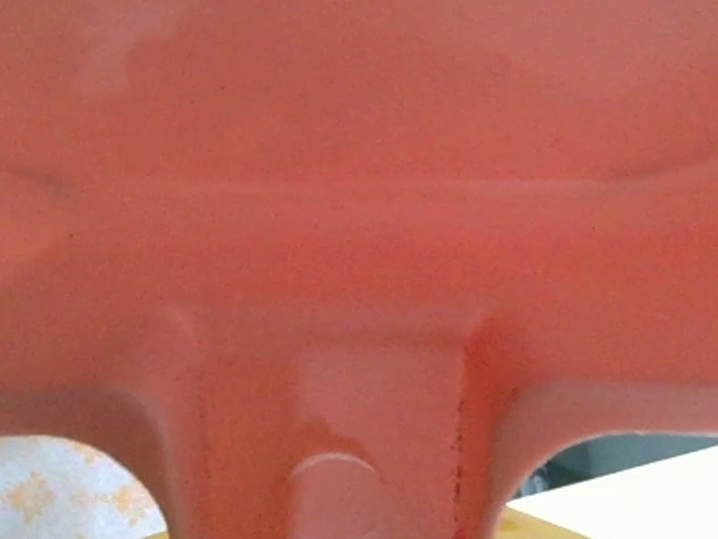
How far away from the viewer does the surface at (42, 536) sit?
Options: 51.8cm | 20.9cm | 32.9cm | 81.4cm
81.4cm

Would you say the surface at (17, 529) sits under 40cm away from the camera?
Options: Yes | No
No

Give the depth of the surface at (48, 489) relative to the camera.
Options: 83.7cm | 17.7cm | 181.7cm | 38.5cm
83.7cm

